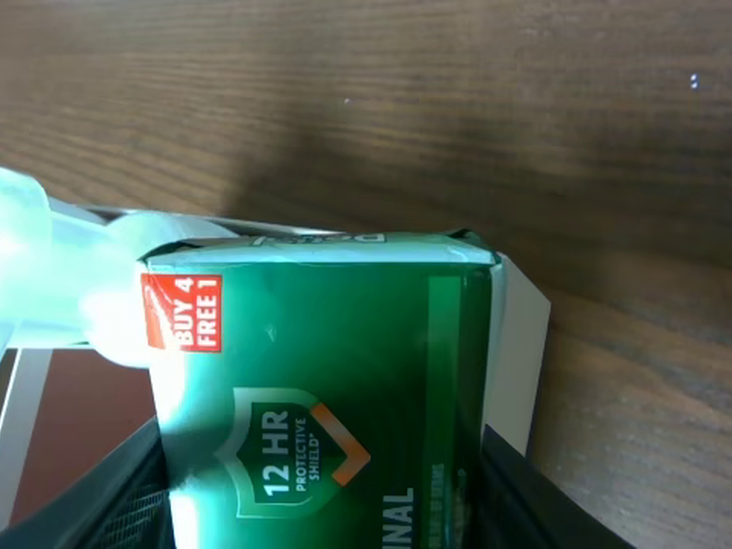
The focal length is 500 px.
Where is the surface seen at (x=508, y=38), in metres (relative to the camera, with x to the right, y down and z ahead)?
(0.063, -0.105, 0.227)

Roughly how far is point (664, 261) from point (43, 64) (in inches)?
19.18

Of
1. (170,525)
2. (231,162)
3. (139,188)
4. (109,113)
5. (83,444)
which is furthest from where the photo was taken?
(109,113)

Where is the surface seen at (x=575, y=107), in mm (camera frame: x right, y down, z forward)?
(85, -68, 209)

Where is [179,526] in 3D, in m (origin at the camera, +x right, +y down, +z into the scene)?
(-0.031, 0.042, 0.079)

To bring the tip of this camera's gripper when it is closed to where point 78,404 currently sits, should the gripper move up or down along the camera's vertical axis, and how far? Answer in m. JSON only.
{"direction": "down", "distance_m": 0.027}

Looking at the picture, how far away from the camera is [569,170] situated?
0.206m

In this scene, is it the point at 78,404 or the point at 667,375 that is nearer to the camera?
the point at 667,375

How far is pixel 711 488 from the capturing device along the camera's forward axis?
0.169 metres

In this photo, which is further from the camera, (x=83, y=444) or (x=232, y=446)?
(x=83, y=444)

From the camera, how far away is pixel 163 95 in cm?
32.6

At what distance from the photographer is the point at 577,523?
6.3cm

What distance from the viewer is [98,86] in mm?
364

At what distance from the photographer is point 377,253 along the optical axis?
71 millimetres

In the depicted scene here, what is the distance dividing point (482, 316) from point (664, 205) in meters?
0.151

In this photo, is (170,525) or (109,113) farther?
(109,113)

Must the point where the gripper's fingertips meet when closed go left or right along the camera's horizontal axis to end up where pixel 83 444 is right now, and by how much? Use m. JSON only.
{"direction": "left", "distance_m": 0.127}

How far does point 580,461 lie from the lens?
18.6cm

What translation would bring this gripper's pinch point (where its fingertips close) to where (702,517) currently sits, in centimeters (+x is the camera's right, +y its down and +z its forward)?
(11.7, 4.4, 7.5)

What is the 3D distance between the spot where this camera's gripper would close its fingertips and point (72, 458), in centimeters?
19.1

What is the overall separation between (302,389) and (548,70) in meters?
0.197

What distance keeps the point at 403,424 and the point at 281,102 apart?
243 mm

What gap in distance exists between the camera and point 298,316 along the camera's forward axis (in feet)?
0.233

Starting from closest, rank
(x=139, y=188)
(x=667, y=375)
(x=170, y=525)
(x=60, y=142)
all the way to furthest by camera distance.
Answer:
(x=170, y=525) < (x=667, y=375) < (x=139, y=188) < (x=60, y=142)

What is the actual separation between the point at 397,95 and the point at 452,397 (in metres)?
0.203

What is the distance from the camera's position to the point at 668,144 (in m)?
0.193

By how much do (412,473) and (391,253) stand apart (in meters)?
0.034
